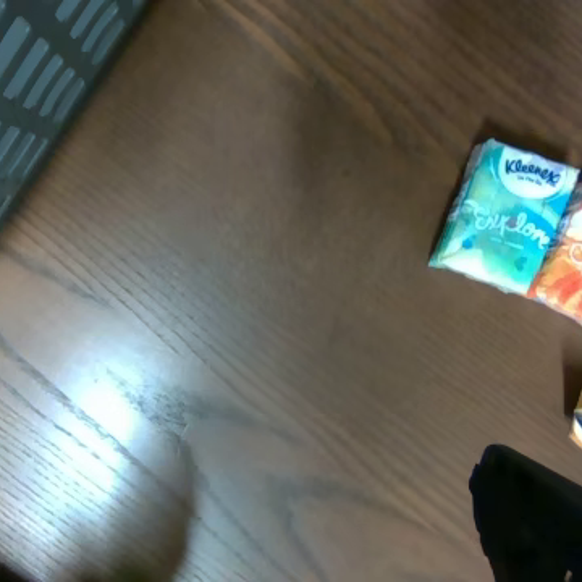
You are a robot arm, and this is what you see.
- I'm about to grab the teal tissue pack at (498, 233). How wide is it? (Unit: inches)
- ~2.1 inches
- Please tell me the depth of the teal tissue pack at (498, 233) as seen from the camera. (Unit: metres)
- ~0.284 metres
